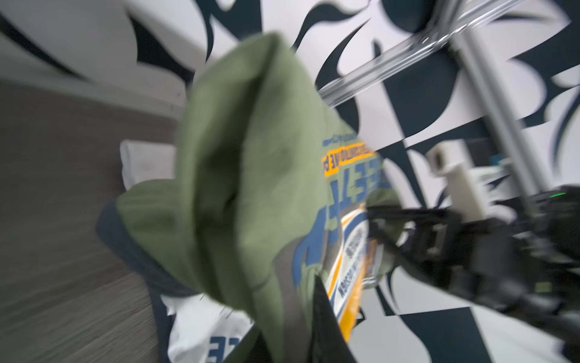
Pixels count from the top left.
- depth to the point at (406, 168): 17 inches
- which farther the point at (134, 165) vs the point at (423, 44): the point at (423, 44)
- which farther the point at (394, 198) vs the point at (526, 274): the point at (394, 198)
- the point at (497, 222) depth estimate: 6 inches
- depth reading for the point at (478, 121): 15 inches
